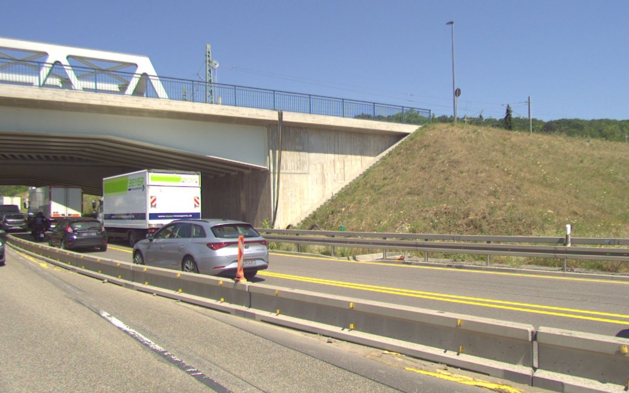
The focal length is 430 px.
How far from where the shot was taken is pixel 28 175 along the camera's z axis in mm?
49263

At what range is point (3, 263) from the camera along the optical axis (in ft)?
49.9

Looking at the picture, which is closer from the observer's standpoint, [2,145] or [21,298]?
[21,298]

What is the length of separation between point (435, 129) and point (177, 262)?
23308 millimetres

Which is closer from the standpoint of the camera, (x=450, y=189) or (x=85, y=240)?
(x=85, y=240)

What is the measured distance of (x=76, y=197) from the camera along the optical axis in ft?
129

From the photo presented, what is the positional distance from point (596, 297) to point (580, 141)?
1351 inches

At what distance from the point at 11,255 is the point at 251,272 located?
48.0 ft

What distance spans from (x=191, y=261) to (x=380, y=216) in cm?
1442

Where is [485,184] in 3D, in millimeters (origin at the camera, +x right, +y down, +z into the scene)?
(8456, -559, 21261)

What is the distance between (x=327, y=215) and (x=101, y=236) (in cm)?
1174

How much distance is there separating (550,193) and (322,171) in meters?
14.0

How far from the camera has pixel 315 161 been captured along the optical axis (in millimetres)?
29306

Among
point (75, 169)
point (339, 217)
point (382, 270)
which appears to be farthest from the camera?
point (75, 169)

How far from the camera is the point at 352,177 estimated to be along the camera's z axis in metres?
30.2

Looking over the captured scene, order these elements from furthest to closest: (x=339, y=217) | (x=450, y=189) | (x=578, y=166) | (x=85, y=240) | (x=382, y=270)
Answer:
(x=578, y=166) → (x=339, y=217) → (x=450, y=189) → (x=85, y=240) → (x=382, y=270)

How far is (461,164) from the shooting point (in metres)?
23.7

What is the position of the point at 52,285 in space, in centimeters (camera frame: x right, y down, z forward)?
(-588, 195, 989)

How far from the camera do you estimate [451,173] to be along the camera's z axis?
23.1 meters

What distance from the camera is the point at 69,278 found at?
1113 cm

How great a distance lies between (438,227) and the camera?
1849cm

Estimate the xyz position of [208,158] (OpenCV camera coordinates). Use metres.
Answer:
(-6.42, -2.27, 26.67)

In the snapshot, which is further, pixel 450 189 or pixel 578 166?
pixel 578 166
